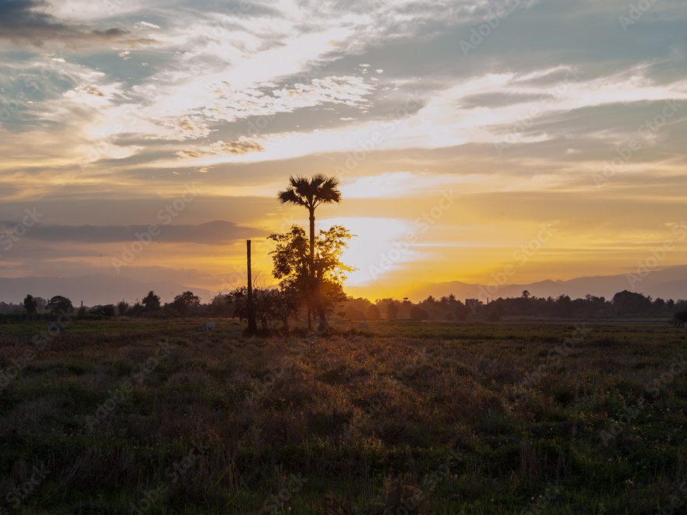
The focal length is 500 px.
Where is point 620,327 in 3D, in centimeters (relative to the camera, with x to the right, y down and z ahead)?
(3516, 891, 6521)

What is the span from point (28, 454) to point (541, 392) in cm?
1164

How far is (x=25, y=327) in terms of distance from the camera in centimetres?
4690

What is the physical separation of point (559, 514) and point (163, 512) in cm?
514

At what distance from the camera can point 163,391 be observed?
1327 cm

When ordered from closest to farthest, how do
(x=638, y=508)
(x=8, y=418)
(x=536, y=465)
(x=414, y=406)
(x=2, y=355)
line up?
(x=638, y=508) → (x=536, y=465) → (x=8, y=418) → (x=414, y=406) → (x=2, y=355)

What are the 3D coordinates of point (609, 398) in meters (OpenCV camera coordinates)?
(6.45, 3.42, 12.41)

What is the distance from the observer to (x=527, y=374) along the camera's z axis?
1648 centimetres

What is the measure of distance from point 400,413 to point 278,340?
80.9 ft

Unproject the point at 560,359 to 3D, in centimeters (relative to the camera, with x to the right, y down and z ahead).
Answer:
(967, 458, 2277)

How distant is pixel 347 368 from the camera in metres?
17.7

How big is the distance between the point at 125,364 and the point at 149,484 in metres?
12.6

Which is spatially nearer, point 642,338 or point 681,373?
point 681,373

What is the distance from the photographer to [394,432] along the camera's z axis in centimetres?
978

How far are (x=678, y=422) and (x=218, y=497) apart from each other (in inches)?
369

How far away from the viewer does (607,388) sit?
14.0 m

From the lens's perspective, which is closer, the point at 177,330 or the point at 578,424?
the point at 578,424

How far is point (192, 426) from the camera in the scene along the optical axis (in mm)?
9674

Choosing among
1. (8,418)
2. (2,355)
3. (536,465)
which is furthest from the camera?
(2,355)

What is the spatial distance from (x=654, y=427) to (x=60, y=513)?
1054 cm

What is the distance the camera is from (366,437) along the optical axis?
9410 mm

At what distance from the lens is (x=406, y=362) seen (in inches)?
807

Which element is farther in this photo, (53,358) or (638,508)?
(53,358)
